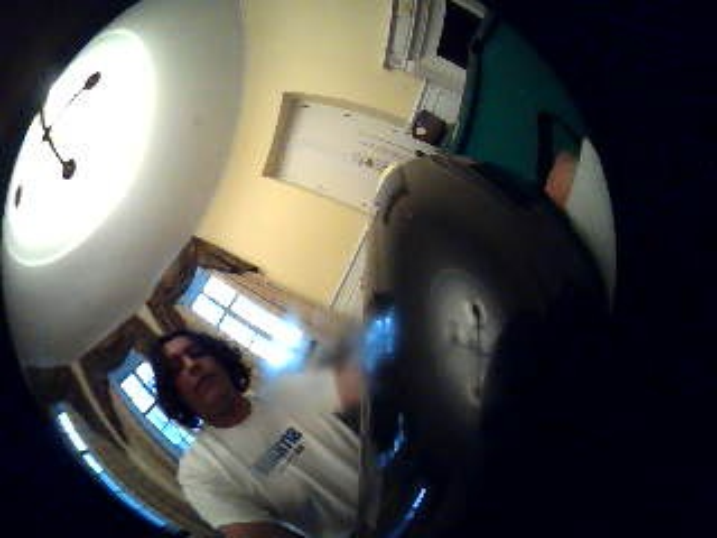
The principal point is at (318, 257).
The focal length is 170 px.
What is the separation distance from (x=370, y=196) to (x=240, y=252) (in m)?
2.289

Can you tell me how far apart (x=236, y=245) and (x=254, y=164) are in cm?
146.2

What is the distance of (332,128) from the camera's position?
2.467 meters

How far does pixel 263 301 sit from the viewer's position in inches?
92.02

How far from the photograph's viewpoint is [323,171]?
2.694 m

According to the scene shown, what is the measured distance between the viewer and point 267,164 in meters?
2.731

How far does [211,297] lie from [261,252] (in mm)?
1507

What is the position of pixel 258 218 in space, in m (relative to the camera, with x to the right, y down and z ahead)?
(-0.988, -0.649, 2.771)

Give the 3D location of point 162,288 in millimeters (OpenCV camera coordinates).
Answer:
(-2515, 498, 2167)

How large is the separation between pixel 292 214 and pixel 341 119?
1806mm

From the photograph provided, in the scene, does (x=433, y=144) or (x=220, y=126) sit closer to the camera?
(x=433, y=144)

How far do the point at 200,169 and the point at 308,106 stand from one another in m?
2.176

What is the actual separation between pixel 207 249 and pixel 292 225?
1.492 m

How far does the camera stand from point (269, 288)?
2.408 meters

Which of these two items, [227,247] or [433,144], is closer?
[433,144]

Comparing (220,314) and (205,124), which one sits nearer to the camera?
(205,124)

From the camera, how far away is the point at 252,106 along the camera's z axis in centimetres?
233.1

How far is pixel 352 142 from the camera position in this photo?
2442mm

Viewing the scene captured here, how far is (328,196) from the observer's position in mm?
2707

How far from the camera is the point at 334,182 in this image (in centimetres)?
268.8

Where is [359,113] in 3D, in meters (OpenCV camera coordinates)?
(0.675, -2.361, 2.266)
